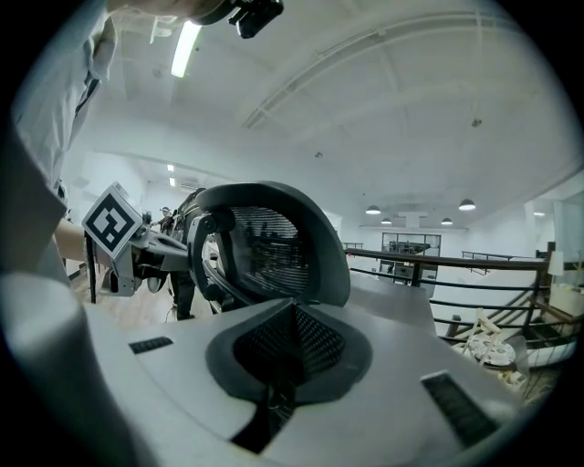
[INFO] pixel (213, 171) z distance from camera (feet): 7.4
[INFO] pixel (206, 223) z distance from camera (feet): 0.6
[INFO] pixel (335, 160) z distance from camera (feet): 10.6
